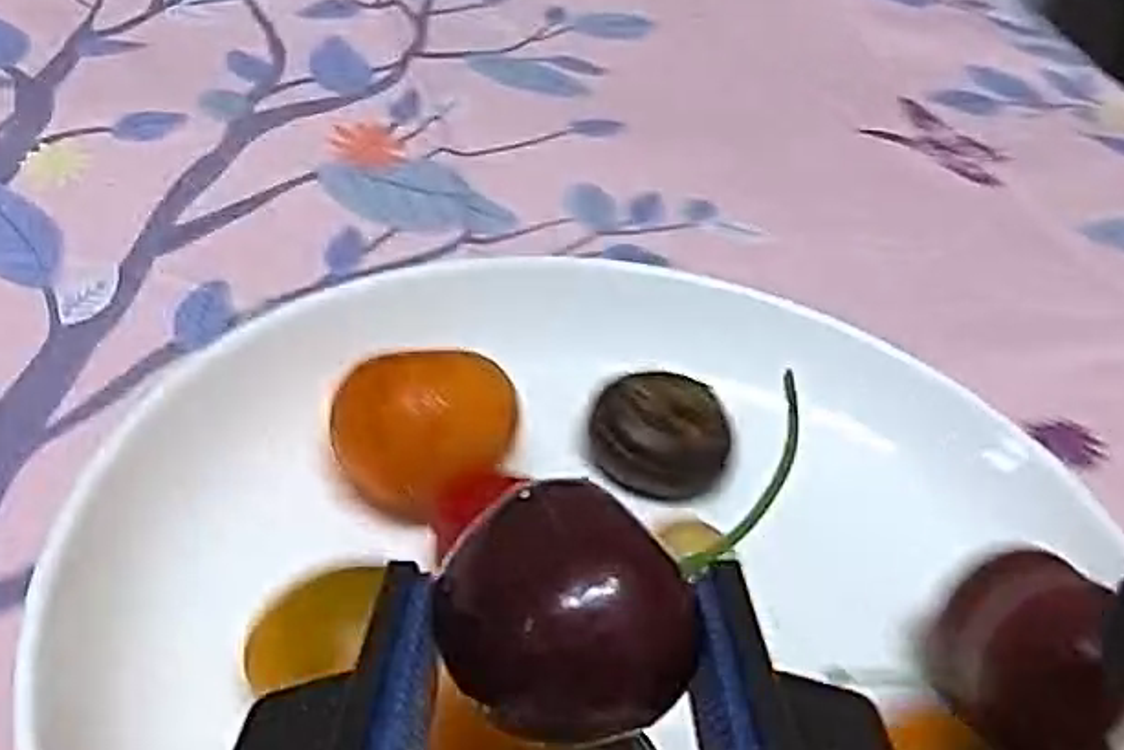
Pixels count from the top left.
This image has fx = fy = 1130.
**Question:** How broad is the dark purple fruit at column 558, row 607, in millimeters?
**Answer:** Around 27 millimetres across.

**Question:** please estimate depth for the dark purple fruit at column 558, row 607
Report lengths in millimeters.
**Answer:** Roughly 108 millimetres.

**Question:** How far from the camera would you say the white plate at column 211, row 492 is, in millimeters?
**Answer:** About 241 millimetres.

